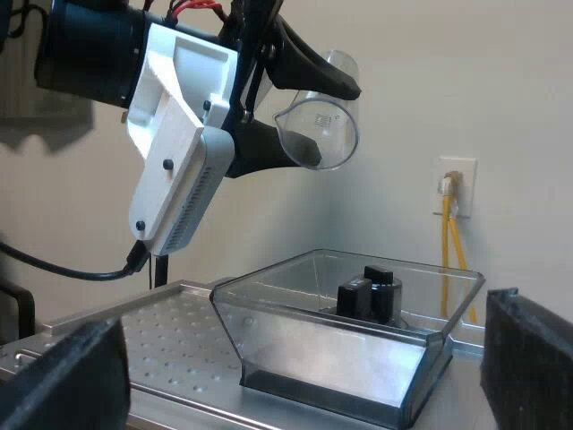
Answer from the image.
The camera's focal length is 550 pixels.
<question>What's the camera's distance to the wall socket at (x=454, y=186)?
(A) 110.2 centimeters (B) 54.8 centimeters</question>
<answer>A</answer>
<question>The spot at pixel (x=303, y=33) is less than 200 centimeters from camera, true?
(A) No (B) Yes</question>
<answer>B</answer>
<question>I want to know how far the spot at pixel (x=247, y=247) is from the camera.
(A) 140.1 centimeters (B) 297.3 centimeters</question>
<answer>A</answer>
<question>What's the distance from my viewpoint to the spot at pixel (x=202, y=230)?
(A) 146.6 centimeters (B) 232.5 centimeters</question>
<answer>A</answer>
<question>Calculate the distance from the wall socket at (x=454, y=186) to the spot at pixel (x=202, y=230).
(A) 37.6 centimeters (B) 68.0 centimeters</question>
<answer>B</answer>
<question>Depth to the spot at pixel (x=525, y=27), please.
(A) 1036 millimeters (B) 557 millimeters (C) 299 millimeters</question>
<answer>A</answer>
